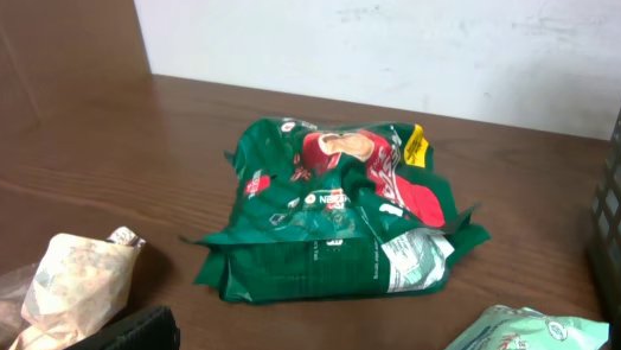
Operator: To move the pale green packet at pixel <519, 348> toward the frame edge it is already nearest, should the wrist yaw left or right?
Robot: left
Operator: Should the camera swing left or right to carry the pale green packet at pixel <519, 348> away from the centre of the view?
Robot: left
